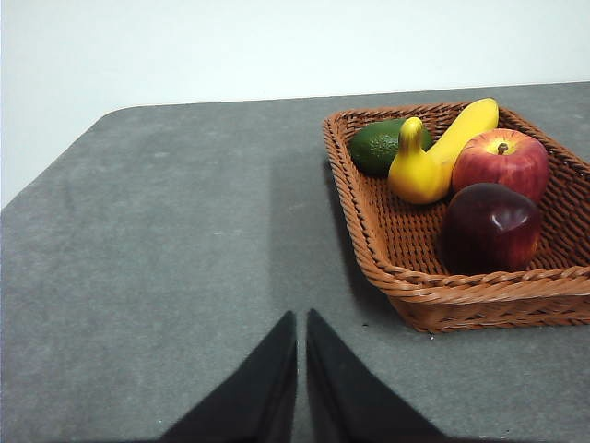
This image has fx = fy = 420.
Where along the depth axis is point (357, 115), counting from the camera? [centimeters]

About 45.6 cm.

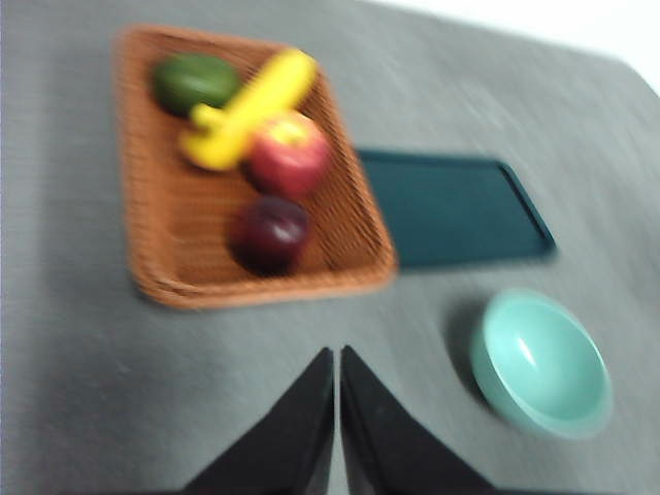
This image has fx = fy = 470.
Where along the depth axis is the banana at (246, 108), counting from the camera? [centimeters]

About 42.5 cm.

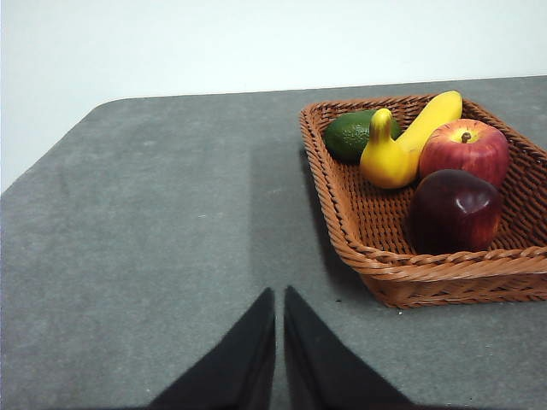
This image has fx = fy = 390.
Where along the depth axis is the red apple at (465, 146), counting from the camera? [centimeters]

About 31.5 cm.

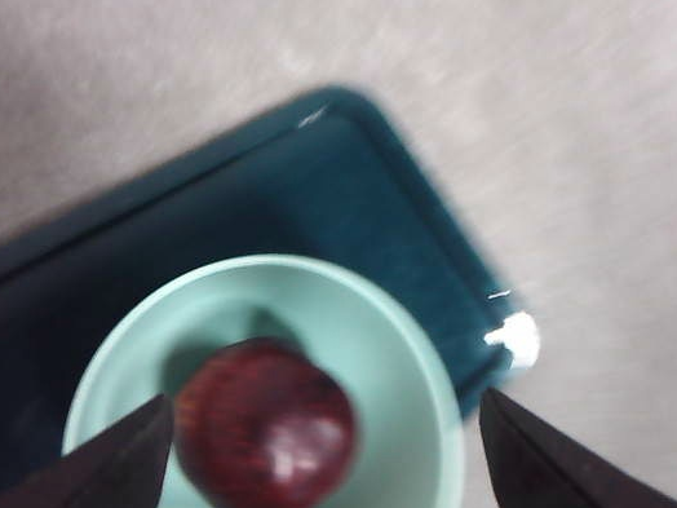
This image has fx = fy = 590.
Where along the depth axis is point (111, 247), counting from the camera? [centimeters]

About 23.1 cm.

